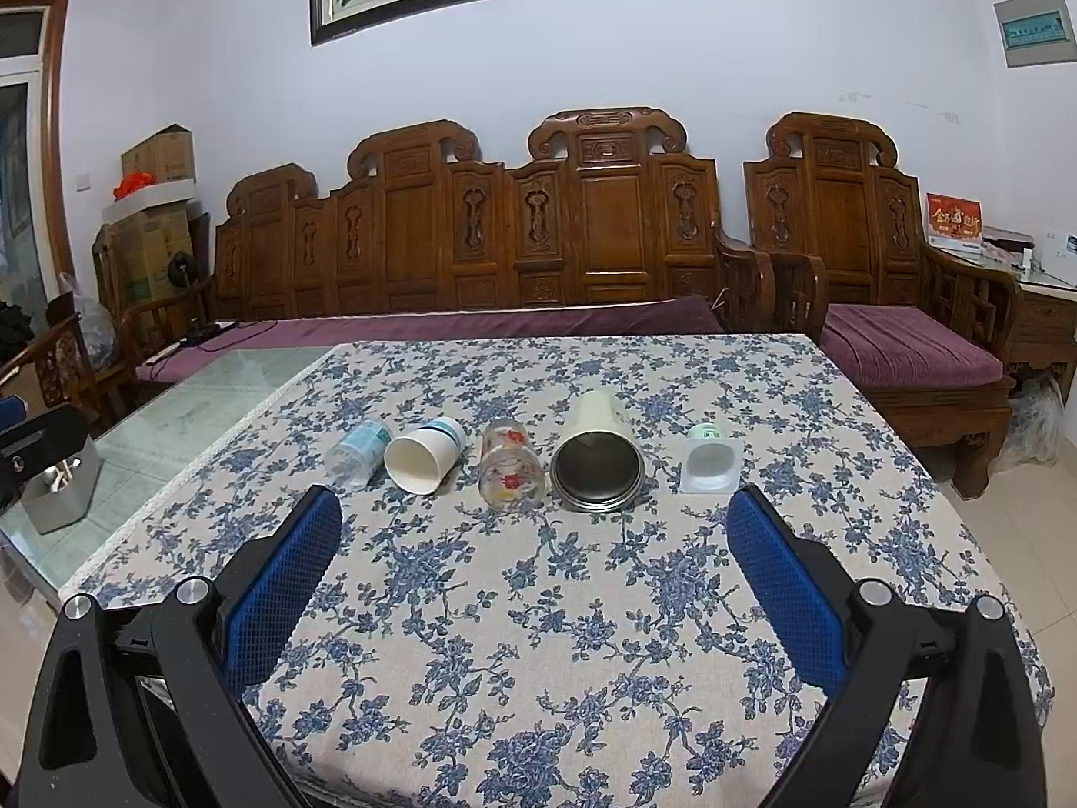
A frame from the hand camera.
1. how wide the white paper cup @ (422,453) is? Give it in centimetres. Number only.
6.3
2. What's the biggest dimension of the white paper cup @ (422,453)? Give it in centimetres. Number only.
9.7
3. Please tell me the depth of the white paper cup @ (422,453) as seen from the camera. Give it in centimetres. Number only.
48.7
